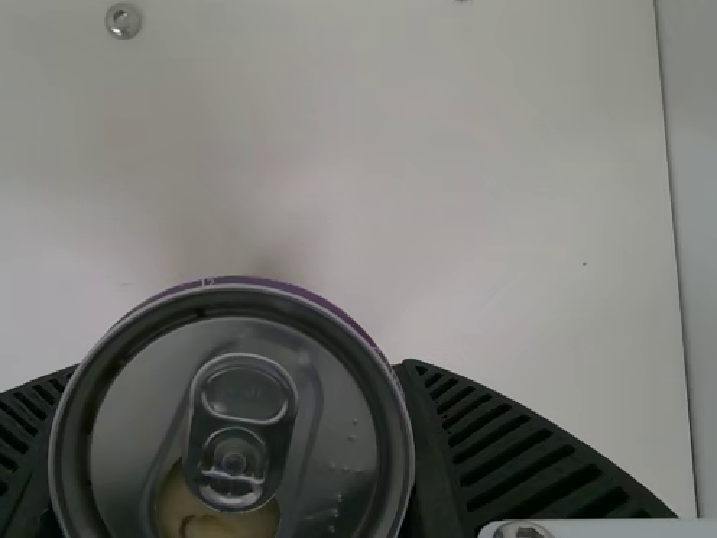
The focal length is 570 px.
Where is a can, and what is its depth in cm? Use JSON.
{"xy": [233, 446], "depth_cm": 8.0}
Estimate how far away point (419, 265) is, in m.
0.239
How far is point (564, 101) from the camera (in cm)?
23.9
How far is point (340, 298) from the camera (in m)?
0.238
